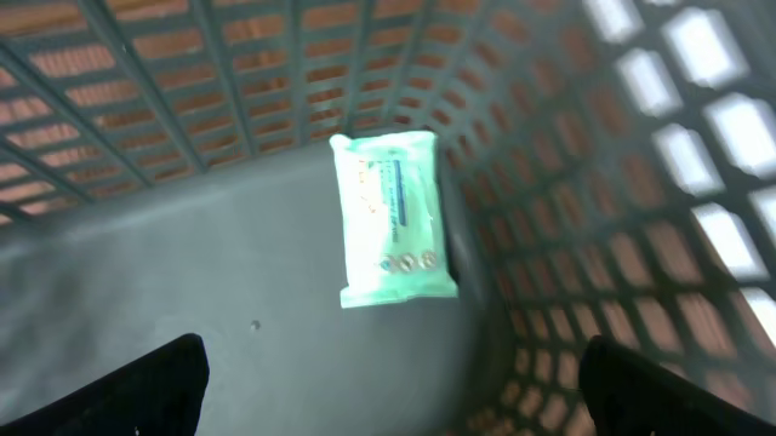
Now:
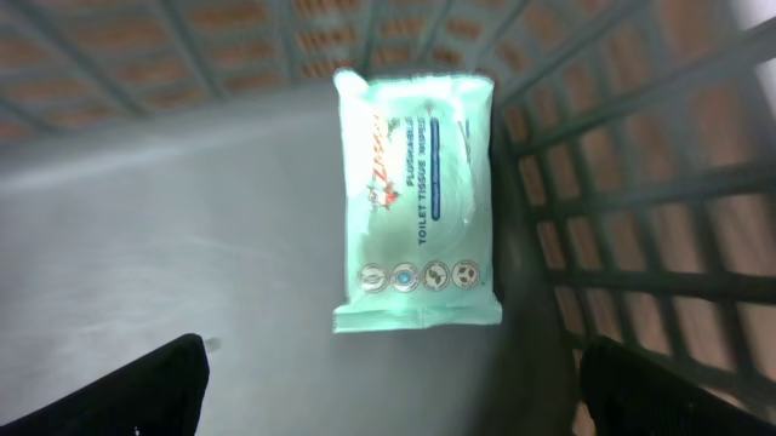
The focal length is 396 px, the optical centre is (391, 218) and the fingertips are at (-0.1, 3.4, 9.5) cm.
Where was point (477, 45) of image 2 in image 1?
[419, 112]
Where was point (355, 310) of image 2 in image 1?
[355, 292]
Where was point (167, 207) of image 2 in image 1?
[220, 232]
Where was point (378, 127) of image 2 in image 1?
[362, 167]
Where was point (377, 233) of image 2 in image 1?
[365, 237]
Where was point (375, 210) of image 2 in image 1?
[362, 222]
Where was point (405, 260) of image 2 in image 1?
[386, 254]
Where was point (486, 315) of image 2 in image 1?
[446, 290]
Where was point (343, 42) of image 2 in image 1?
[334, 117]
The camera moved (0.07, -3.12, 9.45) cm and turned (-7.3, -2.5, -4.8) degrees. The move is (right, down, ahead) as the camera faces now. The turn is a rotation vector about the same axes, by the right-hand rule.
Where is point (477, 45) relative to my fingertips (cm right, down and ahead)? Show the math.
Match in image 1: (419, 112)
Lens distortion: small
Without the rotation = (419, 112) rotated by (7.3, 2.5, 4.8) degrees = (449, 59)
Shift in x = 449 - 477 = -28 px
Pixels from centre = 449 - 391 = 58 px
Depth = (focal length * move right - pixels from centre * move ahead) / shift = (396 * 0.07 - 58 * 9.45) / (-28) = (27.72 - 548.1) / (-28) = -520.38 / (-28) = 18.6 cm
Right of the camera = (x - centre x) * depth / focal length = (477 - 391) * 18.6 / 396 = 4.0 cm
Down from the camera = (y - centre y) * depth / focal length = (45 - 218) * 18.6 / 396 = -8.1 cm
From the fingertips = (right, down, depth) - fingertips = (4.0, -8.1, 18.6) - (-0.1, 3.4, 9.5) = (4.1, -11.5, 9.1) cm
Would the fingertips close on that exact spot? no
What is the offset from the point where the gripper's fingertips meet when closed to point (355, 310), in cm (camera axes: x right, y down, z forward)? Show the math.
Match in image 1: (355, 292)
Lens distortion: small
Without the rotation = (355, 292) rotated by (7.3, 2.5, 4.8) degrees = (369, 238)
Shift in y = 238 - 310 = -72 px
Pixels from centre = 238 - 218 = 20 px
Depth = (focal length * move down - pixels from centre * move ahead) / shift = (396 * (-3.12) - 20 * 9.45) / (-72) = (-1235.52 - 189) / (-72) = -1424.52 / (-72) = 19.8 cm
Right of the camera = (x - centre x) * depth / focal length = (355 - 391) * 19.8 / 396 = -1.8 cm
Down from the camera = (y - centre y) * depth / focal length = (310 - 218) * 19.8 / 396 = 4.6 cm
From the fingertips = (right, down, depth) - fingertips = (-1.8, 4.6, 19.8) - (-0.1, 3.4, 9.5) = (-1.7, 1.2, 10.3) cm
Would the fingertips close on that exact spot? no
